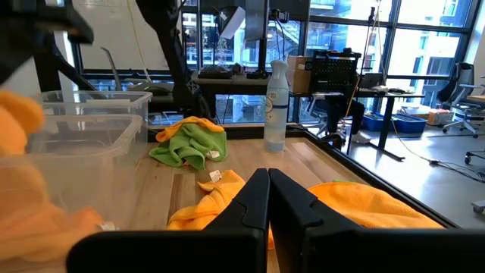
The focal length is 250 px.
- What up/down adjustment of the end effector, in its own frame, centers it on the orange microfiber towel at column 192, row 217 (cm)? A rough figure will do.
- Move the gripper 16 centimeters down.
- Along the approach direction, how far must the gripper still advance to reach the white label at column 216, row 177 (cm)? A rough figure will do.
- Roughly 35 centimeters.
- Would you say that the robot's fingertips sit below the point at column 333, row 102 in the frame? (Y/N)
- Y.
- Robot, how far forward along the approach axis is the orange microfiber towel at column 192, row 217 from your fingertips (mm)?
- 179 millimeters from the fingertips.
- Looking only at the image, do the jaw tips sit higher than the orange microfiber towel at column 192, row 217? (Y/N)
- Y.
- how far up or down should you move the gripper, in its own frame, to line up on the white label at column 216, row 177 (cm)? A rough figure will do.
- Shift 20 centimeters down.
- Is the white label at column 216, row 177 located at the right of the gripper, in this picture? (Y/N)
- N
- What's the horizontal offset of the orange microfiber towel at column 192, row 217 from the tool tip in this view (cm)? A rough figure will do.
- That's 9 centimeters to the left.
